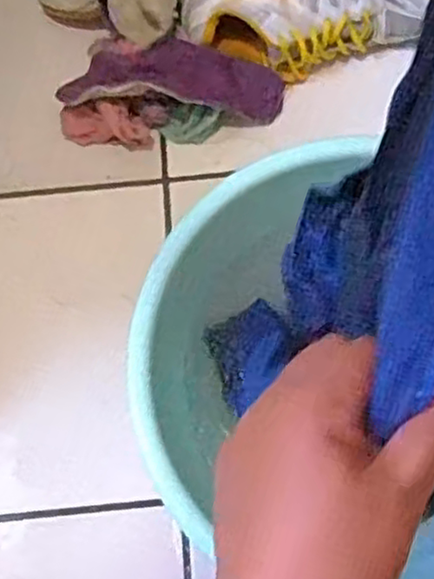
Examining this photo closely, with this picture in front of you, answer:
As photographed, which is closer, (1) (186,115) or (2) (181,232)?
(2) (181,232)

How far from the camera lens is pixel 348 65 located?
2.355 feet

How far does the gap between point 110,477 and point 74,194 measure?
11.04 inches

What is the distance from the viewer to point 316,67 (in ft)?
2.336

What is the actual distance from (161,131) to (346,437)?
1.732 feet

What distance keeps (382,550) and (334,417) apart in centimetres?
4.7

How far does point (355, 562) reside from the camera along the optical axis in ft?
0.780

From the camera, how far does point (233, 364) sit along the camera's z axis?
594 millimetres

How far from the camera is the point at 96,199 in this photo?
708 mm

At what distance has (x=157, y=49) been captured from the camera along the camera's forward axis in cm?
66.4

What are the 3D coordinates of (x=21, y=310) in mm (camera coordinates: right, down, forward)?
(-198, 21, 719)

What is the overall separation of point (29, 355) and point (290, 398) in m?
0.497

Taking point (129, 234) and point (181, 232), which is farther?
point (129, 234)

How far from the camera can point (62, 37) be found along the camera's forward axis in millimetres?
779

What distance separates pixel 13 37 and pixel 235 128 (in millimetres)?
285

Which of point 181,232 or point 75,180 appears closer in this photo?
point 181,232

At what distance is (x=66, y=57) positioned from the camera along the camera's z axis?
77.0 cm

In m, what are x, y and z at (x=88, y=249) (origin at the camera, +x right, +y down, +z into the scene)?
(-0.130, -0.041, 0.713)

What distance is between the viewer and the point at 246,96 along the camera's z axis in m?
0.696

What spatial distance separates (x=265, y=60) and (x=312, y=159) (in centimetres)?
21.1

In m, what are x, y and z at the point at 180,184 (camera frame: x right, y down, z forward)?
(-0.037, -0.107, 0.703)
